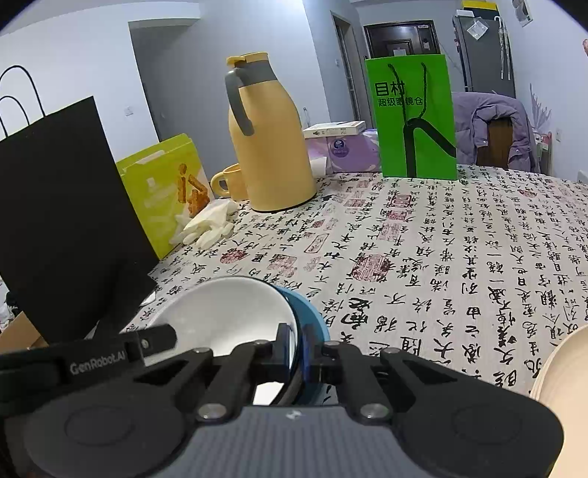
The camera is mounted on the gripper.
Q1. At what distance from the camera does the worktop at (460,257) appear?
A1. Roughly 30.1 cm

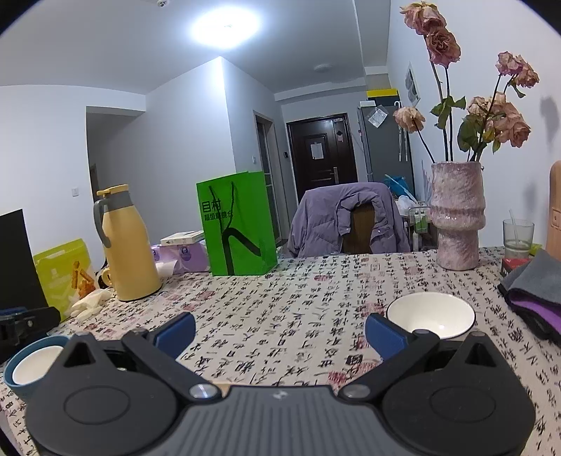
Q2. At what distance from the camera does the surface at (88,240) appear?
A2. Roughly 234.3 cm

